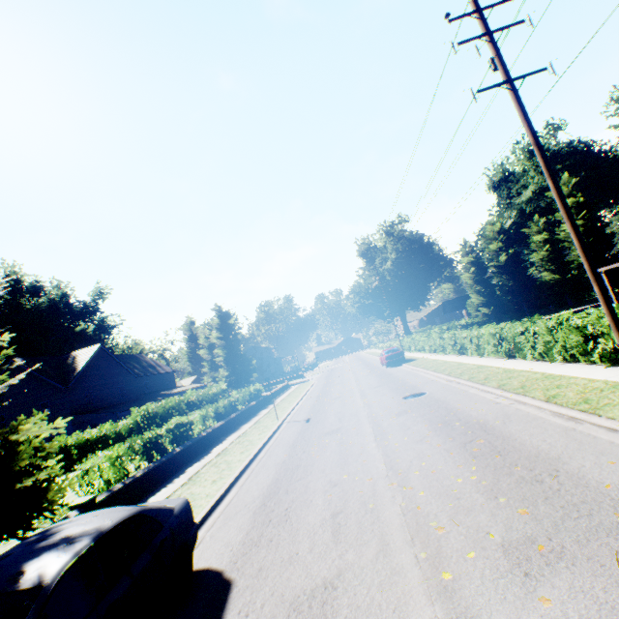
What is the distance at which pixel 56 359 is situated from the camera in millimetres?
36000

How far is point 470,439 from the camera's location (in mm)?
7410

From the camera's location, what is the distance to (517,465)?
18.6 feet

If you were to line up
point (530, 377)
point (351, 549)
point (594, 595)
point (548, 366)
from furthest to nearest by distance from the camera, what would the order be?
point (548, 366)
point (530, 377)
point (351, 549)
point (594, 595)

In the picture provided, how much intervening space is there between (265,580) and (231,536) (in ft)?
6.23

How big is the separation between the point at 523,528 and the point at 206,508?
673 centimetres

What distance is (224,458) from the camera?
39.3 ft

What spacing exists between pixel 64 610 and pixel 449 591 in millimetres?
4008

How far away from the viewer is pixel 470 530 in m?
4.34

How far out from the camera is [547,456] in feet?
18.7

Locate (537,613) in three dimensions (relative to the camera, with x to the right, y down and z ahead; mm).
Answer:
(2179, 2910, 2961)

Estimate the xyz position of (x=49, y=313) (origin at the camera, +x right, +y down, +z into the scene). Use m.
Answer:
(-39.28, 0.66, 46.81)

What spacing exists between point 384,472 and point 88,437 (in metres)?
25.4

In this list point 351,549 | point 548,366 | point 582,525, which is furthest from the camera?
point 548,366

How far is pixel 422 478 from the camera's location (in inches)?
245

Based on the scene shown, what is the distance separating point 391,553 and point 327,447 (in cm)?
582

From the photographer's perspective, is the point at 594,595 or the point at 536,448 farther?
the point at 536,448

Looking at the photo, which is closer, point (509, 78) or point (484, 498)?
point (484, 498)

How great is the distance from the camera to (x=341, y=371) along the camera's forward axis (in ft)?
130

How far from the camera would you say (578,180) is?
47875 mm

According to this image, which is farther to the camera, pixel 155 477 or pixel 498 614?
pixel 155 477

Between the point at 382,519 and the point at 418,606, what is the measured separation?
181 centimetres

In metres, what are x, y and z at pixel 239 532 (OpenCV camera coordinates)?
(-1.40, 4.47, 6.20)
